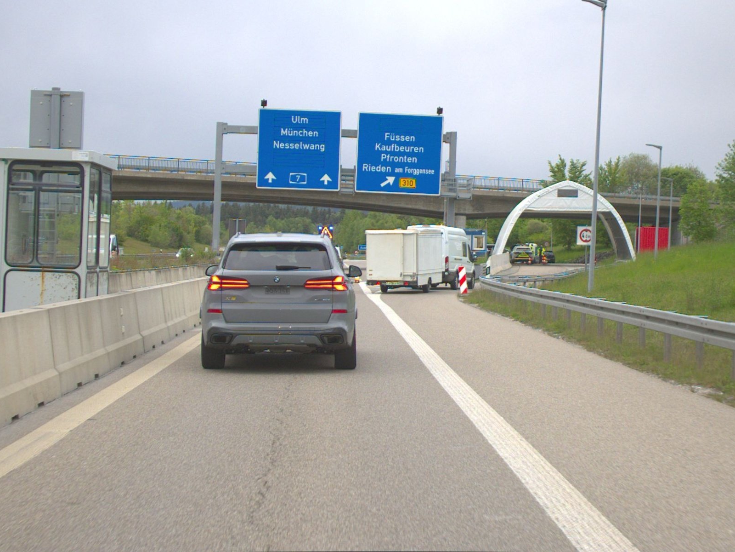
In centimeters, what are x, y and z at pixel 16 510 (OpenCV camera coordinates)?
(-204, 135, 916)

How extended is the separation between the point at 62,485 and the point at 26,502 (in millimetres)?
542

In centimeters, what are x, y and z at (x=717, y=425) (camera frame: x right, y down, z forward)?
(313, 133, 1411)

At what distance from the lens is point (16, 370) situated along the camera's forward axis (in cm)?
1373

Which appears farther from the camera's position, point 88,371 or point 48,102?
point 48,102

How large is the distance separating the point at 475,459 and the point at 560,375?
828 cm

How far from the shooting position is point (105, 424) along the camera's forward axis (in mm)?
13715

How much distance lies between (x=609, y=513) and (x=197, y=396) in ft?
25.4

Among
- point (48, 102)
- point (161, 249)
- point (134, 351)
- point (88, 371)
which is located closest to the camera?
point (88, 371)

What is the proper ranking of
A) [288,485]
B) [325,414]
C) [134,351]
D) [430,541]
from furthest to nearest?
1. [134,351]
2. [325,414]
3. [288,485]
4. [430,541]

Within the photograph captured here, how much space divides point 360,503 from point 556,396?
7729 millimetres

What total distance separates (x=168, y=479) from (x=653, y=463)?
3.54m

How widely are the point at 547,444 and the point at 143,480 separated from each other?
3.64m

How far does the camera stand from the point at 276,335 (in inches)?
741

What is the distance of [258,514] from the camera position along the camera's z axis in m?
9.16

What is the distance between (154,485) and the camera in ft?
33.3

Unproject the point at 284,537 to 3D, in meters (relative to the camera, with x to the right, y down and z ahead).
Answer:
(-0.44, 1.38, 8.38)

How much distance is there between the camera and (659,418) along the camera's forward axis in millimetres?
14637

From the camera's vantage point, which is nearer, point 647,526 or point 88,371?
point 647,526

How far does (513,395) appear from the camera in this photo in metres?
17.0

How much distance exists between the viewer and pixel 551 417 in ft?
48.4

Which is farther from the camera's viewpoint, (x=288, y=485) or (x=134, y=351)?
(x=134, y=351)

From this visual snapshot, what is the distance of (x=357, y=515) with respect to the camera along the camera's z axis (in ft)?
29.6
